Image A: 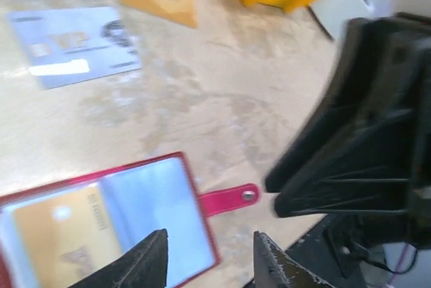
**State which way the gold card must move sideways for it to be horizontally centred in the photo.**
right

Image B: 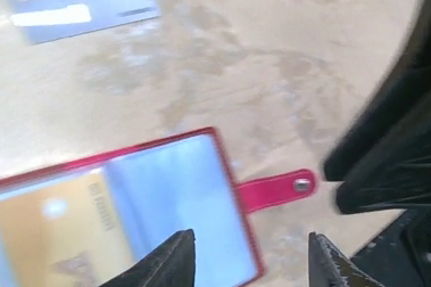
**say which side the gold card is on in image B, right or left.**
left

